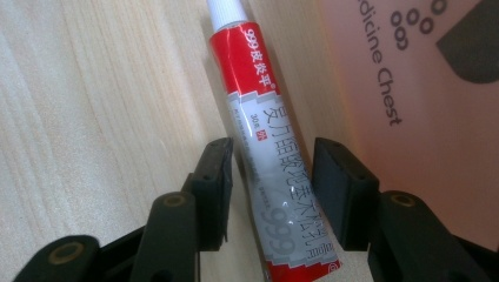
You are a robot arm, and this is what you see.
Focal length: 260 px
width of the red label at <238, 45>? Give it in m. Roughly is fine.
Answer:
around 0.02 meters
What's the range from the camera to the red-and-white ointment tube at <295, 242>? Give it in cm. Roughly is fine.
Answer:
around 10 centimeters
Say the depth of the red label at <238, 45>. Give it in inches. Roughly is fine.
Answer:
around 4 inches
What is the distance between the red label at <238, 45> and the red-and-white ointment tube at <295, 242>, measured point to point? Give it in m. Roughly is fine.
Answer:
around 0.08 meters
